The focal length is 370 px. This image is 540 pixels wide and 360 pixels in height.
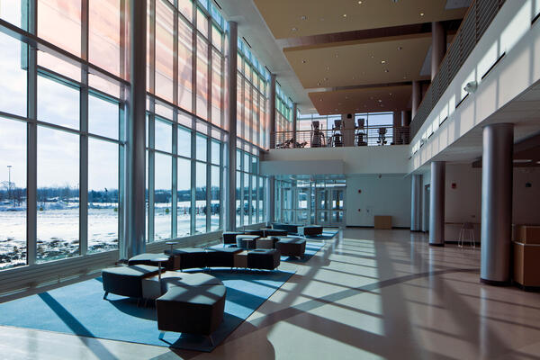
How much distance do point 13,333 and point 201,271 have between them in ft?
14.6

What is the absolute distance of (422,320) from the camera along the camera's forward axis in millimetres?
5289

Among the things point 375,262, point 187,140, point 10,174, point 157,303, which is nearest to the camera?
point 157,303

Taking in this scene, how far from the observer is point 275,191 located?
23812 millimetres

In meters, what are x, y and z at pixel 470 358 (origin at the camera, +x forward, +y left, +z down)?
(4.03, -2.16, 1.92)

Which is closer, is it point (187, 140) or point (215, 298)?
point (215, 298)

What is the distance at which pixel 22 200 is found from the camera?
6.95 metres

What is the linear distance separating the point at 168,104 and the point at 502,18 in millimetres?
8446

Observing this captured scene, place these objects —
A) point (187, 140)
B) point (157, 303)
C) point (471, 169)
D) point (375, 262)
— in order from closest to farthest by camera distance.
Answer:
1. point (157, 303)
2. point (375, 262)
3. point (187, 140)
4. point (471, 169)

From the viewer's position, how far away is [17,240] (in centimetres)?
681

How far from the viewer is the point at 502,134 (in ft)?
24.8

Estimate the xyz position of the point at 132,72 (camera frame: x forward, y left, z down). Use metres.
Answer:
(9.06, 3.33, -2.61)

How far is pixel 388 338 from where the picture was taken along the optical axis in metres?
4.57

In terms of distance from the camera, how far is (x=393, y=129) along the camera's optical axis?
19828 millimetres

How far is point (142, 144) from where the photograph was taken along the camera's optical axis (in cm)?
929

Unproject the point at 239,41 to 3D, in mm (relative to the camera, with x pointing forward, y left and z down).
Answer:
(17641, 1422, -6517)

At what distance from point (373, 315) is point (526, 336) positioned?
1893 mm

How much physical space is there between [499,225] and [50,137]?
9.33m

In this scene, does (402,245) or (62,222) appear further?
(402,245)

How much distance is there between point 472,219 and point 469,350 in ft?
41.5

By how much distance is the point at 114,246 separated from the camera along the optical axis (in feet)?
30.6

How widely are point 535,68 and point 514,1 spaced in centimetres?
150

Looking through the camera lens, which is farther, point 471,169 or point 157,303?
point 471,169
